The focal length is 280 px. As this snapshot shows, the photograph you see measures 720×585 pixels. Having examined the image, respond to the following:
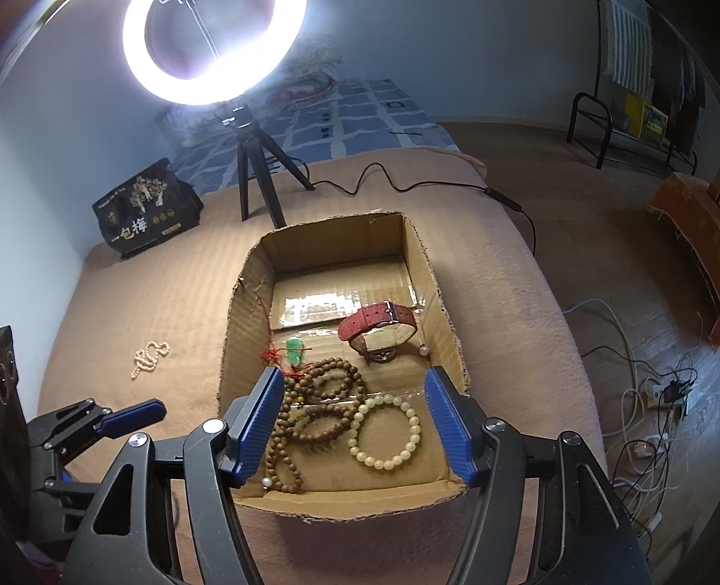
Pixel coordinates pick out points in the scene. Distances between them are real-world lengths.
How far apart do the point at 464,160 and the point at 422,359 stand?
41.0 cm

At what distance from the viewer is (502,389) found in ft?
0.707

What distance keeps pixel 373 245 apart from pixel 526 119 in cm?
182.4

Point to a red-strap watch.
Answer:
(378,326)

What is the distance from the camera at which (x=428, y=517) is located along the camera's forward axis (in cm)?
16.2

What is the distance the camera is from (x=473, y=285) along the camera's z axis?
28.5 centimetres

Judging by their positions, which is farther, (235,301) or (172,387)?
(172,387)

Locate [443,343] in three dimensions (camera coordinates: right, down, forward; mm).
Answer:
(69, 34, 206)

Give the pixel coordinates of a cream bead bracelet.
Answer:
[387,432]

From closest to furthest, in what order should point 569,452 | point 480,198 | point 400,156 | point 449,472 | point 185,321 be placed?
point 569,452 → point 449,472 → point 185,321 → point 480,198 → point 400,156

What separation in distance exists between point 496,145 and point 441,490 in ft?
4.927

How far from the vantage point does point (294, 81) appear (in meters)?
0.786

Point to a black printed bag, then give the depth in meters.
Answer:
[148,207], 0.407 meters

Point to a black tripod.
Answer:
(256,171)

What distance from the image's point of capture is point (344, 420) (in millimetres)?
212

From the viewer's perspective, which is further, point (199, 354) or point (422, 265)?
point (199, 354)

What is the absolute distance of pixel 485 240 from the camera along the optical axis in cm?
32.4

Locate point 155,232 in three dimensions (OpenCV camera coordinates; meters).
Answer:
(-0.399, -0.134, 0.438)

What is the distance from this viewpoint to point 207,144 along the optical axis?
0.865m

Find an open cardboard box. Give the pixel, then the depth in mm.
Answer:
(324,243), 301 mm

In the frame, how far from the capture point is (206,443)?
6.4cm

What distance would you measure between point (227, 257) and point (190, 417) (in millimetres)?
238
